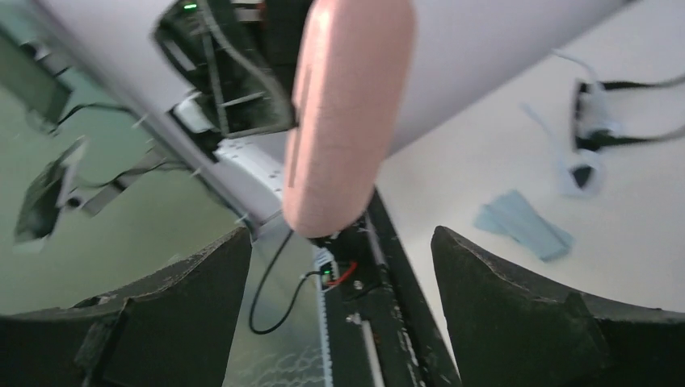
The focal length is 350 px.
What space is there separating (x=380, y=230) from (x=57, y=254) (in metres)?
0.836

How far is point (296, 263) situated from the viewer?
2.306 ft

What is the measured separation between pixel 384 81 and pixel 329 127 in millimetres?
39

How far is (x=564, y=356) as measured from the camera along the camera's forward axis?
62 mm

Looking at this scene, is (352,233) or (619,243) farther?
(352,233)

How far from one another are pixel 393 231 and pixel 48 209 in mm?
558

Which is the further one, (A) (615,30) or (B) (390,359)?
(A) (615,30)

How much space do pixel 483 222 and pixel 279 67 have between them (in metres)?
0.379

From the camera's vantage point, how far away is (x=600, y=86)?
0.572m

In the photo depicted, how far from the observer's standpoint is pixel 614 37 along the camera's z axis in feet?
2.128

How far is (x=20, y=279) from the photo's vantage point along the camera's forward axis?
911mm

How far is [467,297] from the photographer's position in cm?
10.8

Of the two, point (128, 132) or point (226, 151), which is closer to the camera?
point (226, 151)

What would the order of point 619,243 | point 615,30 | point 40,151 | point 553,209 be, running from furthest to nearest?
point 40,151 > point 615,30 > point 553,209 > point 619,243

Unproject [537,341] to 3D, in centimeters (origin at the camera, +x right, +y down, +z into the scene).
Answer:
(3.9, 3.0, 7.0)

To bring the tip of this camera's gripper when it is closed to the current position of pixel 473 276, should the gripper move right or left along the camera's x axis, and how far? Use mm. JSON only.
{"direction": "right", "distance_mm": 40}

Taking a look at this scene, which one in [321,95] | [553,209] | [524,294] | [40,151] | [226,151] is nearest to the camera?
[524,294]

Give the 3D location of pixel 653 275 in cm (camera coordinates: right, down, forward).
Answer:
(30.5, 8.1, 34.1)

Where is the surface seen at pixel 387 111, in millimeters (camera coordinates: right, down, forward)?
(23, -46, 193)

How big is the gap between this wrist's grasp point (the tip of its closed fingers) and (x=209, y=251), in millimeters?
57

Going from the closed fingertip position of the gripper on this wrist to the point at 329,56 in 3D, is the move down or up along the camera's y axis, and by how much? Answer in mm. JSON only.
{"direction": "up", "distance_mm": 82}

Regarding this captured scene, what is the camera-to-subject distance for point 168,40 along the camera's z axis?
30.6 centimetres

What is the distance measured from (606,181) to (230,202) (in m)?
0.744

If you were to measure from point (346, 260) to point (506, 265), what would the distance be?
502 millimetres

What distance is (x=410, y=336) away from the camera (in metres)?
0.445

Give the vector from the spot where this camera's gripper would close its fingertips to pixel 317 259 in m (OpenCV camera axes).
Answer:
(-0.053, 0.109, 0.521)

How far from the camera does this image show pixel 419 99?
2.654ft
